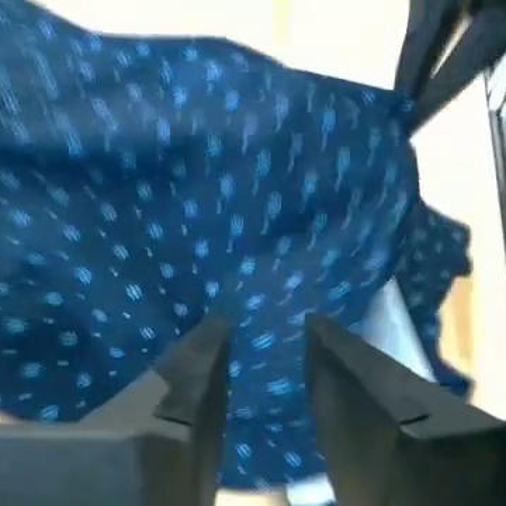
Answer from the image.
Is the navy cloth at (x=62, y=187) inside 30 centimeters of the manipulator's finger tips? Yes
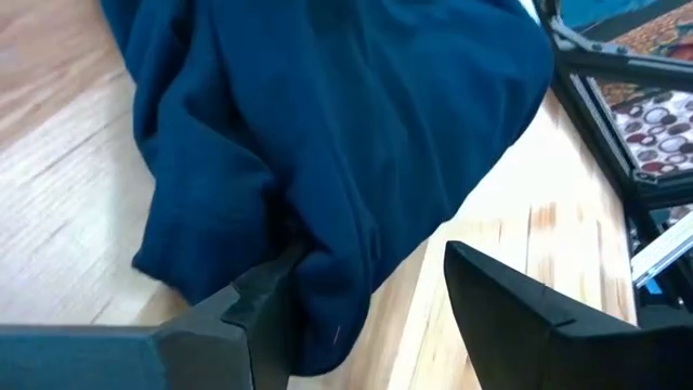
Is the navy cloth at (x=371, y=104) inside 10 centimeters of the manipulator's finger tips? Yes
